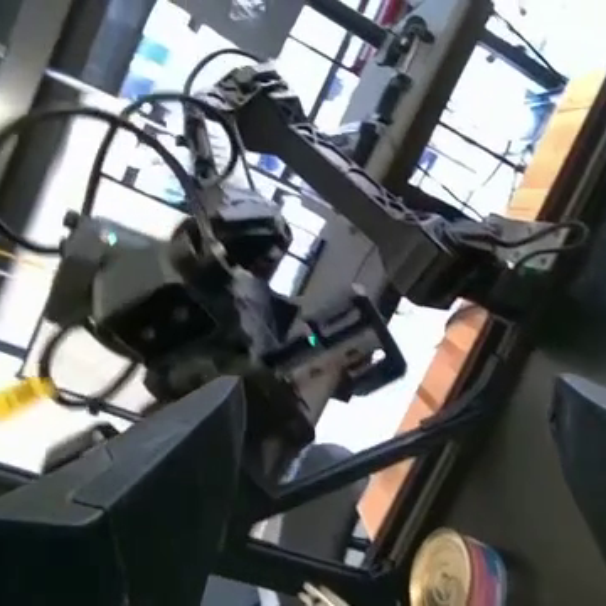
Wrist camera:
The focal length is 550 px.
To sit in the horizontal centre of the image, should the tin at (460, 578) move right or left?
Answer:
left
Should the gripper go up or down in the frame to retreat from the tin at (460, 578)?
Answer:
up
